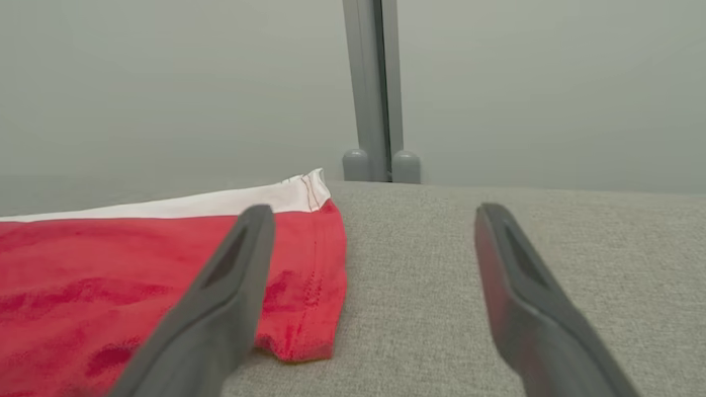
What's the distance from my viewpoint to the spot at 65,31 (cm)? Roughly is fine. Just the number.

72

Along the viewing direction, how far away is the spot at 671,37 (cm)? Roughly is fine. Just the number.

53

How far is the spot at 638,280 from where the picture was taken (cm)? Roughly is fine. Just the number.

25

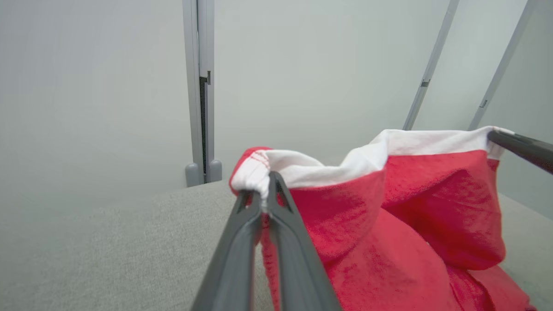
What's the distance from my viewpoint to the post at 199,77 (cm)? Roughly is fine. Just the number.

59

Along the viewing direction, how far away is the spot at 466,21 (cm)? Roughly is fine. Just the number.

99

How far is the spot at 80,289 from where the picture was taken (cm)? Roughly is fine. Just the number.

20

